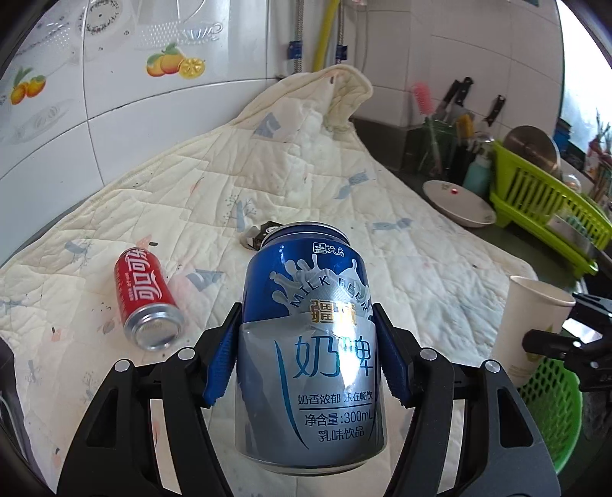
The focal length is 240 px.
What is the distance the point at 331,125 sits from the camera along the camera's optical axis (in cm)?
39.2

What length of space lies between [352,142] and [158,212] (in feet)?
1.212

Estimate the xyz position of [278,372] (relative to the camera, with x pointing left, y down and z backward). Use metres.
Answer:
(0.010, 0.044, -0.074)

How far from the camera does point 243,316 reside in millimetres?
101

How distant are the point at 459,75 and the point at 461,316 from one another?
753mm

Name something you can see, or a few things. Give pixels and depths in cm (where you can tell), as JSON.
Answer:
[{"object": "cream quilted cloth", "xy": [191, 184], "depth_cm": 31.9}, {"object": "green basket", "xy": [555, 405]}, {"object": "red cola can", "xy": [147, 300], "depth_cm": 16.8}, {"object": "knife holder", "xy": [448, 130], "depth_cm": 51.6}, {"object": "green dish rack", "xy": [547, 203]}]

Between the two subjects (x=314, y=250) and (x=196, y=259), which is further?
(x=196, y=259)

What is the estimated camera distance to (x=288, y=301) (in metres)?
0.092

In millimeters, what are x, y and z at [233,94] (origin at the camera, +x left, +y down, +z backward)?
(129, -266, -335)

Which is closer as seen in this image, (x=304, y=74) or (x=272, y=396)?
(x=272, y=396)

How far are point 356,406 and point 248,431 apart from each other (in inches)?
1.67

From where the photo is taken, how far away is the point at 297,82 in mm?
323

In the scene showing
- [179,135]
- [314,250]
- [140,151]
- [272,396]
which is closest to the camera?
[272,396]

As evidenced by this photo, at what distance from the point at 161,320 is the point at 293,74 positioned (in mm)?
442

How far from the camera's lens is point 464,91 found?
1.661 feet

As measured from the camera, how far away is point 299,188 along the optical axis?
373mm

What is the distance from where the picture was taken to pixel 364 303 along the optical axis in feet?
0.322

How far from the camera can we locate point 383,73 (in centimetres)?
48.6
